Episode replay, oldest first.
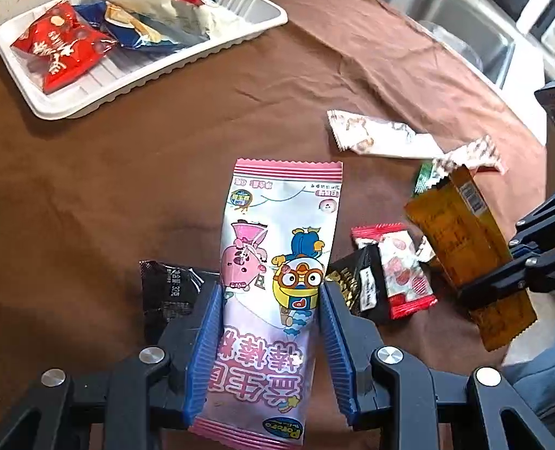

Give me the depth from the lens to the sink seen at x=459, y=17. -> About 102.3 centimetres from the camera.
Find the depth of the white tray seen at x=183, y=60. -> Somewhere near 29.5 centimetres.
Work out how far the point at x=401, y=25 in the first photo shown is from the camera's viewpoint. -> The camera is 50.7 centimetres from the point at x=401, y=25 in the first photo shown.
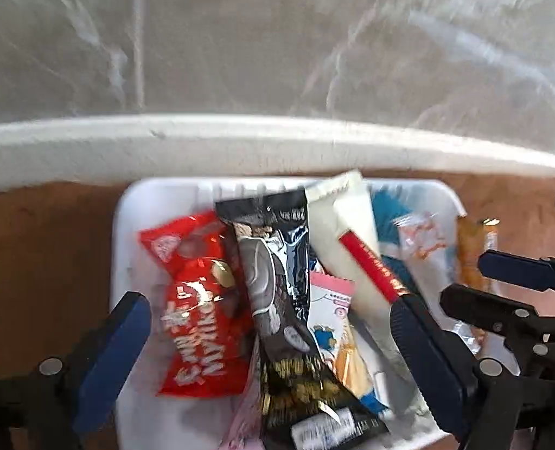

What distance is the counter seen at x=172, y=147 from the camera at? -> About 22.8 centimetres.
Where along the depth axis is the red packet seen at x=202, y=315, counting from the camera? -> Depth: 17.8 centimetres.
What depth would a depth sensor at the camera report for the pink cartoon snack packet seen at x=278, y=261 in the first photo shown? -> Estimated at 12.4 centimetres.
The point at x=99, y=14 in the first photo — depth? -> Its depth is about 27.4 centimetres.
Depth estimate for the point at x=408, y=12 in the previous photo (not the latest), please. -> About 98.3 centimetres.
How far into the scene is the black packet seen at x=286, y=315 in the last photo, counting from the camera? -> Estimated at 18.1 centimetres.
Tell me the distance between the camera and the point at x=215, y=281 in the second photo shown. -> Roughly 18.7 centimetres from the viewpoint.
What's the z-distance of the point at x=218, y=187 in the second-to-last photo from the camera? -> Estimated at 25.4 centimetres.
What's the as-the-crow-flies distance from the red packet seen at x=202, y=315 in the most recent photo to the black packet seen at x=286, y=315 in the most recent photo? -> About 4.6 centimetres.
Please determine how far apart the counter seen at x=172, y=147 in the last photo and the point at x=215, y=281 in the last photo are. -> Around 10.4 centimetres.
